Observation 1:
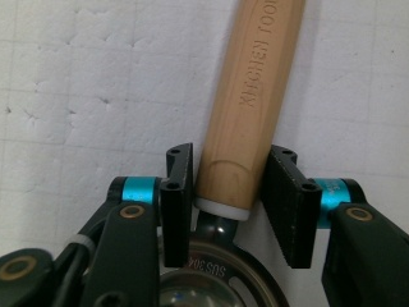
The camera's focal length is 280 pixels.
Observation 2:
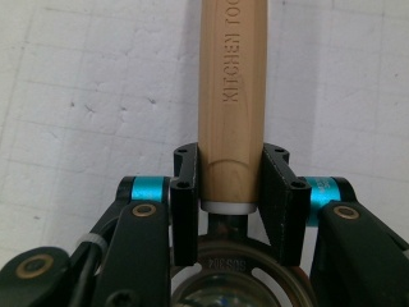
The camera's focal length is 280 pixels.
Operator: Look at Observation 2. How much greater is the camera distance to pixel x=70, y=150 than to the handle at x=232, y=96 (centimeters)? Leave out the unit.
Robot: 4.9
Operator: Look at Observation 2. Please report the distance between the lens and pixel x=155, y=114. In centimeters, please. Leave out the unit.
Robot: 13.1
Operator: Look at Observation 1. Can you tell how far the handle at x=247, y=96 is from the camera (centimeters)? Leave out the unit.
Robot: 9.2
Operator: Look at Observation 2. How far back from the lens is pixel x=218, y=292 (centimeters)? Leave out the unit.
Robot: 7.7
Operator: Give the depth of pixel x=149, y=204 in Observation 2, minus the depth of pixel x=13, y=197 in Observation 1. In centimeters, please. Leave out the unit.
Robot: -3.7
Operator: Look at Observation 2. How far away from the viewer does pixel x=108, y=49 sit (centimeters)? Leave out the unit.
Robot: 13.6
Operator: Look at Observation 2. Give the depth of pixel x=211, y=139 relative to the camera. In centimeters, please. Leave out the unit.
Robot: 8.1
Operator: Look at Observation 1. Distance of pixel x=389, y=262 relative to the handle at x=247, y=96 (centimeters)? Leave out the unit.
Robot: 6.0
